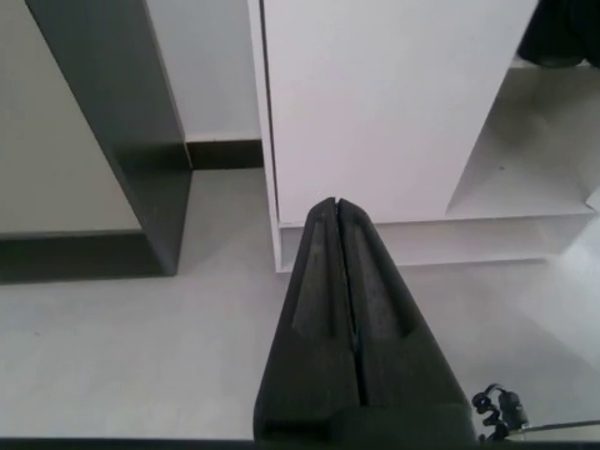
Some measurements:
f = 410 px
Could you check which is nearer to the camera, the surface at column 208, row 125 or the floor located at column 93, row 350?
the floor located at column 93, row 350
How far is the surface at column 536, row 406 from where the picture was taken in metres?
0.538 meters
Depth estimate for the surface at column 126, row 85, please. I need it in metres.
0.480 meters
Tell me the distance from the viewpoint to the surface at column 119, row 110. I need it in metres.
0.456 meters
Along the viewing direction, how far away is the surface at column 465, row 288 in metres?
0.634 meters
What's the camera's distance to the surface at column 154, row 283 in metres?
0.630 meters
